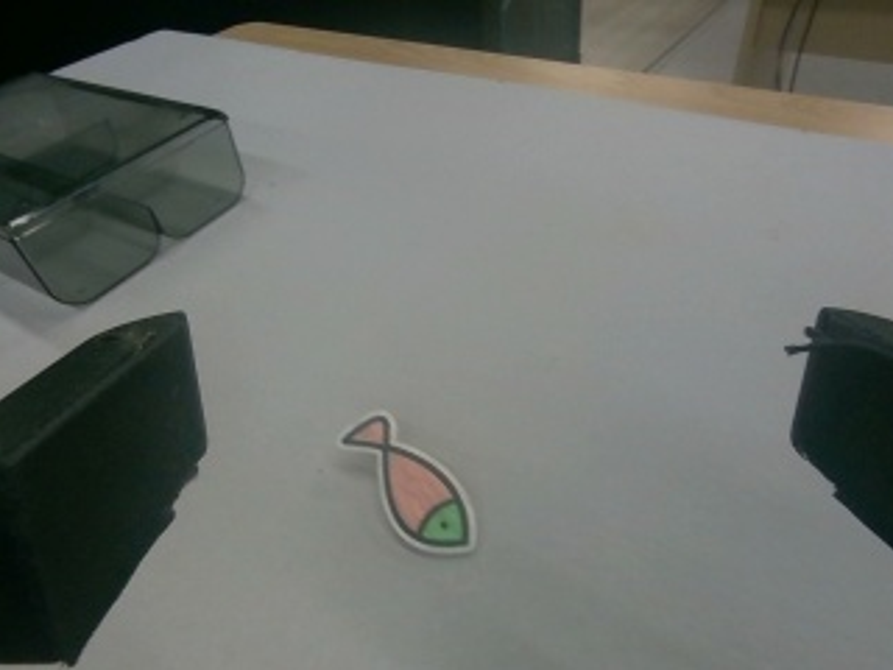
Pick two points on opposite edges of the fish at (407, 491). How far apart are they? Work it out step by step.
Actual size ≈ 2.3 cm
Edges: (384, 507), (444, 467)
Size in the image = sqrt((444 - 384)^2 + (507 - 467)^2) = 72 px
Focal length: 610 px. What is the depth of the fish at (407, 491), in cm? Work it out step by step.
Depth = focal length * actual size / size in the image = 610 * 2.3 / 72 = 19.5 cm
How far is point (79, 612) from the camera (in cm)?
6.2
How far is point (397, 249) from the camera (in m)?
0.30
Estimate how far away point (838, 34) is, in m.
1.24
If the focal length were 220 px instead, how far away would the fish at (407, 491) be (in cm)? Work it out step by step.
Depth = focal length * actual size / size in the image = 220 * 2.3 / 72 = 7.0 cm
